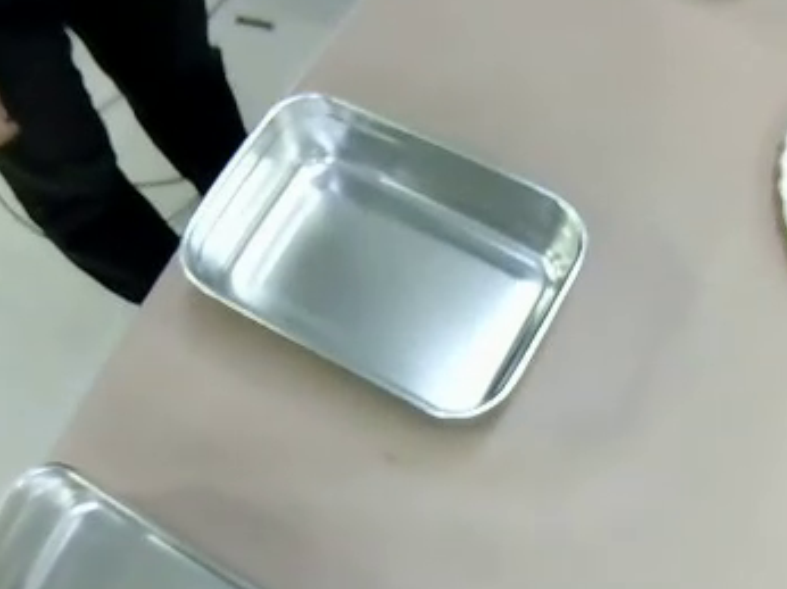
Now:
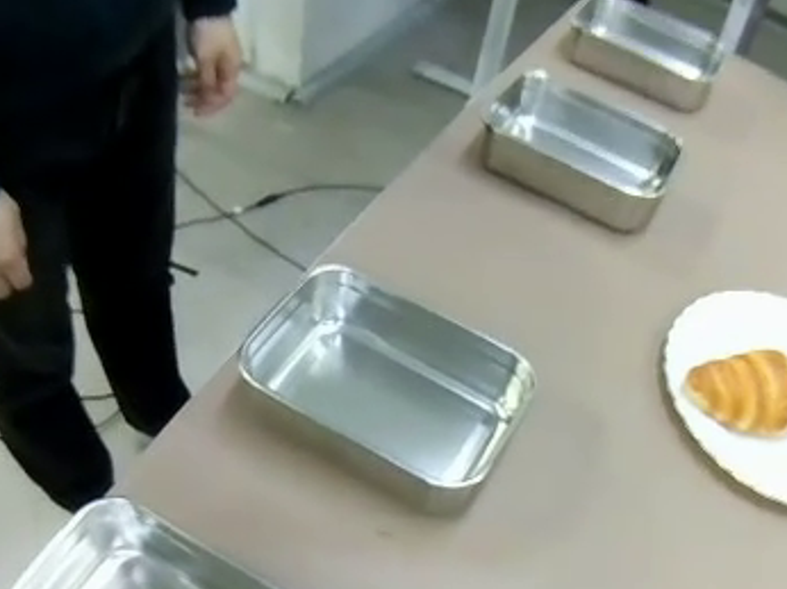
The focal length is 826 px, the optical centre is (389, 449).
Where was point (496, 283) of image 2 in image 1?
[548, 73]
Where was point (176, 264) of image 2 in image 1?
[245, 23]
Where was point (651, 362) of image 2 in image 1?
[763, 175]
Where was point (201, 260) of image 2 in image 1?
[276, 11]
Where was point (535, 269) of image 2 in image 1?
[602, 49]
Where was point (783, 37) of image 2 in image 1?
out of view
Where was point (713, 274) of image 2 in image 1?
out of view
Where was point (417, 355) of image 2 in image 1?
[433, 197]
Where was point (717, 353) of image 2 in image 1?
out of view
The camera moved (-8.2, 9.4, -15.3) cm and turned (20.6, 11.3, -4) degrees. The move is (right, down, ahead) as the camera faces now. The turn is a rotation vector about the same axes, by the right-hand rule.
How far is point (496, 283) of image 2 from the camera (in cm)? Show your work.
Match in image 1: (548, 73)
Lens distortion: too large to triangulate
Depth ≈ 67.9 cm
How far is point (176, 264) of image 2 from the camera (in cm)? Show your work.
Match in image 1: (245, 23)
Lens distortion: too large to triangulate
Depth ≈ 181.2 cm
